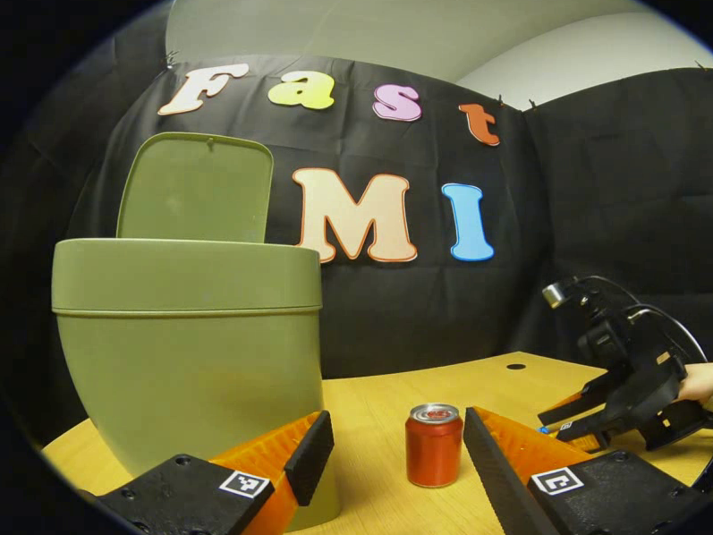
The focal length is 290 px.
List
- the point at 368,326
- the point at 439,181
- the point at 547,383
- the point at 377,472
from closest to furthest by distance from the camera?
the point at 377,472, the point at 547,383, the point at 368,326, the point at 439,181

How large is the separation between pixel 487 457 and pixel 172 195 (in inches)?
15.08

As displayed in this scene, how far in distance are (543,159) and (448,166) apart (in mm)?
505

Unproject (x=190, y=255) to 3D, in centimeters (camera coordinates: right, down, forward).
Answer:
(-9.3, -0.9, 14.0)

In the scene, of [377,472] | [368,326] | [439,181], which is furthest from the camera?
[439,181]

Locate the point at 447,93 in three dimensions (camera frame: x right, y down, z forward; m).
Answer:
(0.334, -0.816, 0.922)

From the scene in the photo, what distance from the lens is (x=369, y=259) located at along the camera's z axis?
0.75 m

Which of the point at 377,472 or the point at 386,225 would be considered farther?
the point at 386,225

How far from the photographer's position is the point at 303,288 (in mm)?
170

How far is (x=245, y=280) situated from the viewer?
154mm

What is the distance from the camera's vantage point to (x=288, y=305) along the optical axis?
164mm

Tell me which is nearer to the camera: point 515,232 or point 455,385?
point 455,385

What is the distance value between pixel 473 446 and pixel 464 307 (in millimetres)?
742

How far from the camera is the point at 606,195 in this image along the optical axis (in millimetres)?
693

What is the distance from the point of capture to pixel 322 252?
71.5 cm

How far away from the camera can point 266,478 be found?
68mm

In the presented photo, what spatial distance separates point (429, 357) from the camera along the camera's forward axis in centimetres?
75.4

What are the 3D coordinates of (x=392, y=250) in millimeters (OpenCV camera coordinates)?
(95, -51, 765)

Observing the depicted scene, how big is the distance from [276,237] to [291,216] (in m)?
0.07

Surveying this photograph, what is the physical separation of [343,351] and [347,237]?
332 mm

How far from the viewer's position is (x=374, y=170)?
78.7cm

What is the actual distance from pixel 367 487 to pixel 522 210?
3.409 ft
